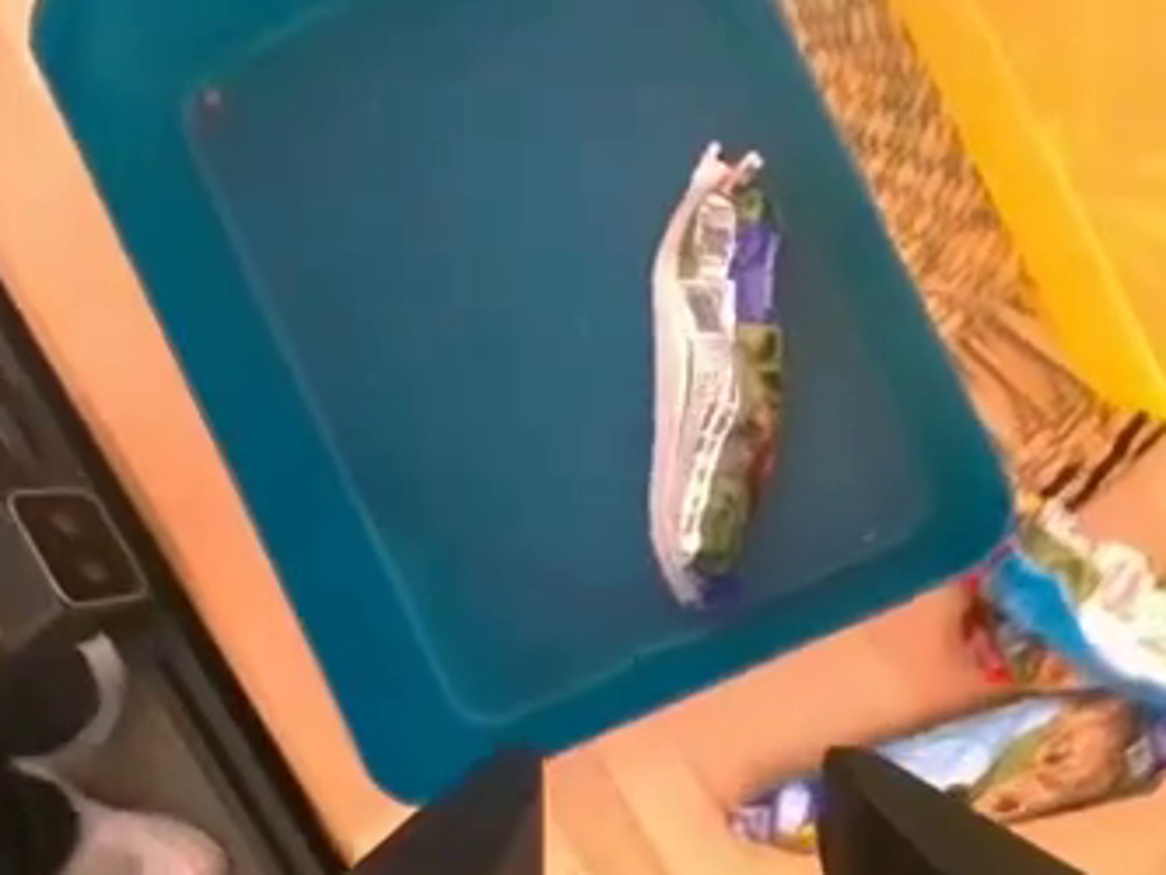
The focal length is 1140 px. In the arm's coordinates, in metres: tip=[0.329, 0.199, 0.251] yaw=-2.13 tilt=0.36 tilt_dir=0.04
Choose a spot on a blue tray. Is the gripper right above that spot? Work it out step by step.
Blue tray: pixel (386, 145)
Going straight down, the gripper lands at: (777, 618)
Offset right in the image ≈ -0.124 m
Offset up in the image ≈ 0.148 m
Image right, in the arm's axes = (cos(yaw), sin(yaw)) = (cos(-2.13), sin(-2.13)) = (-0.531, -0.848)
Image up, in the arm's axes = (-sin(yaw), cos(yaw)) = (0.848, -0.531)
Move = offset right × image right + offset up × image up = -0.124 × (-0.531, -0.848) + 0.148 × (0.848, -0.531) = (0.191, 0.027) m
Target = tip + move = (0.329, 0.199) + (0.191, 0.027) = (0.520, 0.226) m
Length of the move = √(0.191² + 0.027²) = 0.193 m
Lined up (within 0.02 m)? 0.193 ≥ 0.02, so no
